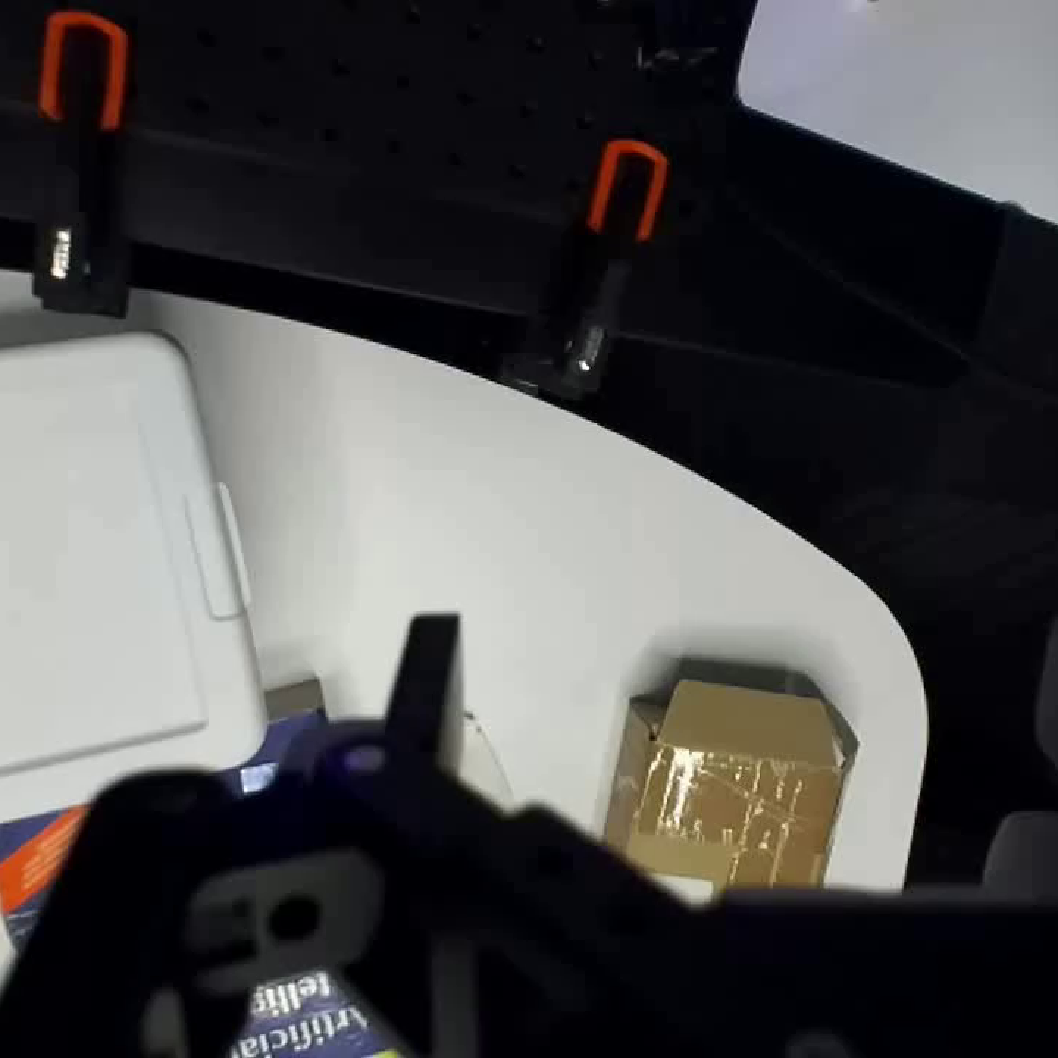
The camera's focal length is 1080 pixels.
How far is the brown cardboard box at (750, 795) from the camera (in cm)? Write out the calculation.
Actual span ≈ 13.9 cm
Endpoints: (616, 772), (837, 811)
Span in the image = √((837 − 616)² + (811 − 772)²) = 224 px
Depth = focal length × actual span ÷ span in the image = 1080 × 13.9 ÷ 224 = 67.0 cm
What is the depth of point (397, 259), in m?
0.519
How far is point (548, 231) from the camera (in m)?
0.531
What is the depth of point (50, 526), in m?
0.467
